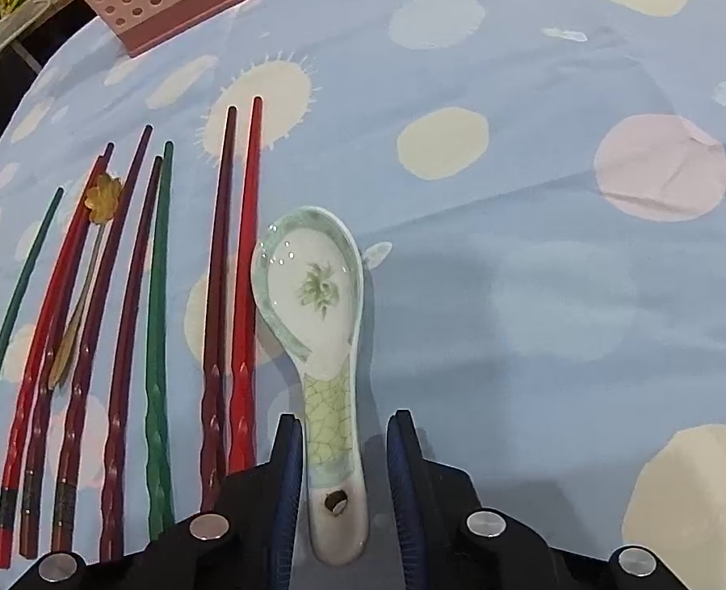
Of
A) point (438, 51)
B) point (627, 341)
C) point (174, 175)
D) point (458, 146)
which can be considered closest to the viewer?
point (627, 341)

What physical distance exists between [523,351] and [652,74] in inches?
4.84

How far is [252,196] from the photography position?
7.74 inches

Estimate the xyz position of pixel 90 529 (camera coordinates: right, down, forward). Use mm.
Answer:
(-104, 89, 155)

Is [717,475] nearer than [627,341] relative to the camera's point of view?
Yes

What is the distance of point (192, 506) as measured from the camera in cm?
14.6

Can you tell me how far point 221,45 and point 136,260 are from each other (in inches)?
6.32

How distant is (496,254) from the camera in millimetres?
148

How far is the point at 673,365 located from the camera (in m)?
0.114

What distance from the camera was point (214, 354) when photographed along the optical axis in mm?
167

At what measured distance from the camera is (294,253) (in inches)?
6.52

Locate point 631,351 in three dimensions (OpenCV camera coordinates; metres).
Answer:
(0.072, 0.015, 0.120)

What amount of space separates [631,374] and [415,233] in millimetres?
81

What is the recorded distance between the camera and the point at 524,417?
12.4 cm

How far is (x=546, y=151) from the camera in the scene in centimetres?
15.8

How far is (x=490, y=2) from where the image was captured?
0.206 m

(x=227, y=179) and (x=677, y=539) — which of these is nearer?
(x=677, y=539)

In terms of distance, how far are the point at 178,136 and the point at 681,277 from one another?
239 millimetres

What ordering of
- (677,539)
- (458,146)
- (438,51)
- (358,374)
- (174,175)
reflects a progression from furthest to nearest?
(174,175) → (438,51) → (458,146) → (358,374) → (677,539)

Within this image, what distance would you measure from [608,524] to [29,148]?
1.509 ft

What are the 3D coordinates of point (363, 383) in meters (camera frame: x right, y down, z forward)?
(0.000, 0.026, 0.145)

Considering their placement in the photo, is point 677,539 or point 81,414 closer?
point 677,539

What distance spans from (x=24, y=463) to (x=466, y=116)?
245 mm
